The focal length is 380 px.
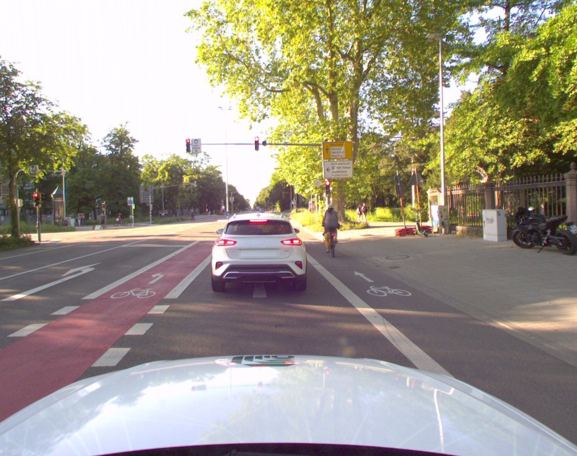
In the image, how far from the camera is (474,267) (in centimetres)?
921

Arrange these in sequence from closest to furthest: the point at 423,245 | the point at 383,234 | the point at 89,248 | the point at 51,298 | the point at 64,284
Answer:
1. the point at 51,298
2. the point at 64,284
3. the point at 423,245
4. the point at 89,248
5. the point at 383,234

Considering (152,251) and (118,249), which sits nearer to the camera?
(152,251)

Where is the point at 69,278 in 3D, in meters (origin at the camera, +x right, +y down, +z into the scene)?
(-5.07, 1.16, 8.55)

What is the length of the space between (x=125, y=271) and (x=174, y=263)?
5.72ft

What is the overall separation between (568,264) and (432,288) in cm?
333

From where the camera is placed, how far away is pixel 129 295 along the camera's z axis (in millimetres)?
6924

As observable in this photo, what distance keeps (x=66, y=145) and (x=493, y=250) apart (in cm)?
2145

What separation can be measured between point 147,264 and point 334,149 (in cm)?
1500

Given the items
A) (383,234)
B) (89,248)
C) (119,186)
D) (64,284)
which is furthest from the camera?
(119,186)

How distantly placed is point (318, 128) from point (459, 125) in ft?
27.4

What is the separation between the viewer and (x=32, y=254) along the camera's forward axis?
1483 cm

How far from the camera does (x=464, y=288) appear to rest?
7.49 m

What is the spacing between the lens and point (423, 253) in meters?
12.2

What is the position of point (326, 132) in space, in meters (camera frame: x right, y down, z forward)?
(2.24, -5.85, 23.81)

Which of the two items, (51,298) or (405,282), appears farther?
(405,282)

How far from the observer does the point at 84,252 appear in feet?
48.2

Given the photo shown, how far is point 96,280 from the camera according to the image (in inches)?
337

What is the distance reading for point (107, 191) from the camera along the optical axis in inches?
2377

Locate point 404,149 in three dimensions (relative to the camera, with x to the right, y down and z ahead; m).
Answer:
(22.13, -15.14, 76.14)

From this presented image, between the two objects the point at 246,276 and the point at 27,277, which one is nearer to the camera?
the point at 246,276

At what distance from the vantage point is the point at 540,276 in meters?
7.86

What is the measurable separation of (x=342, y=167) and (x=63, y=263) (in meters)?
16.2
